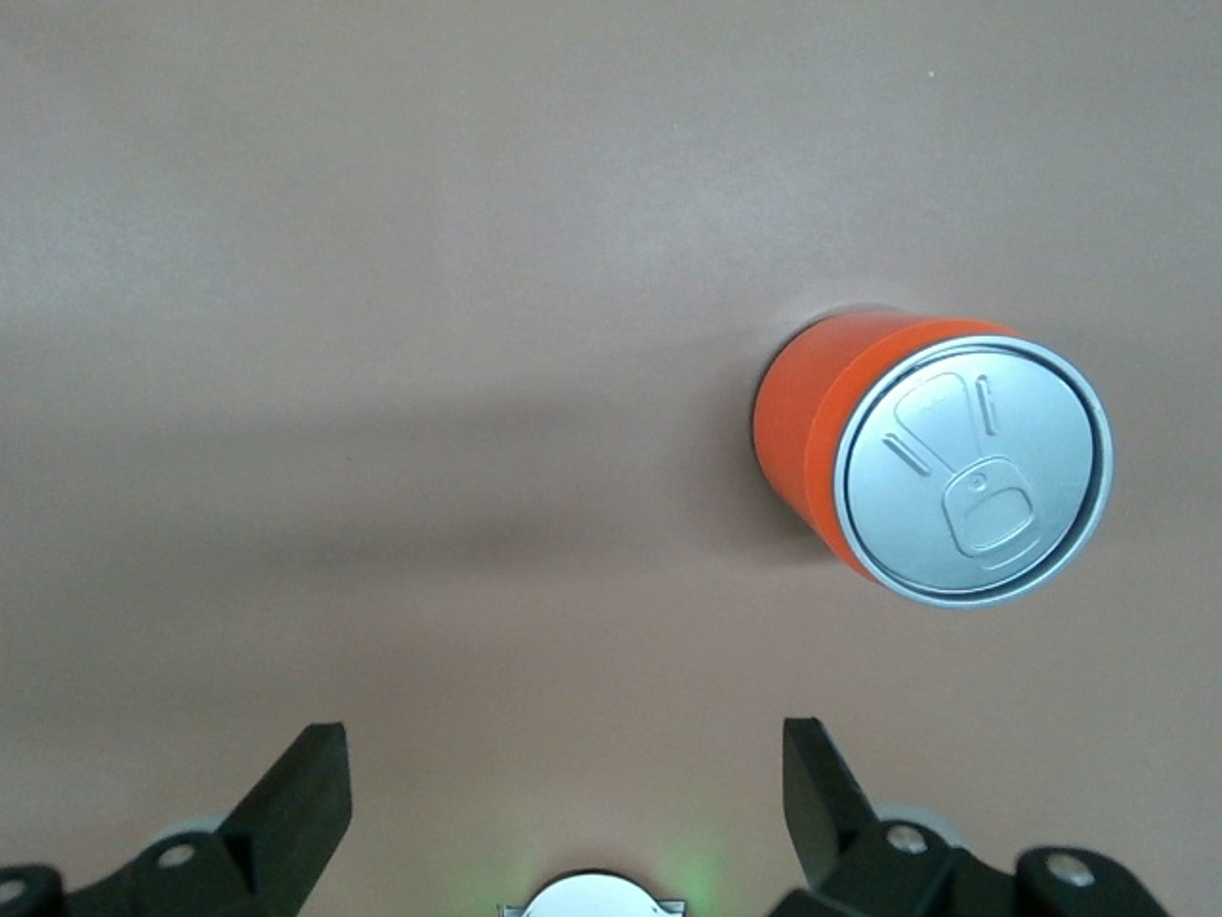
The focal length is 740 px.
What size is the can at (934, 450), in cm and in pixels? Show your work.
True size ≈ 24.6 cm
Edges: (770, 368), (1092, 530)
Apparent size = √((1092 − 770)² + (530 − 368)²) = 360 px
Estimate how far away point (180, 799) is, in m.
0.711
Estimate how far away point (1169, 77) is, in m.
0.566
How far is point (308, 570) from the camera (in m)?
0.657
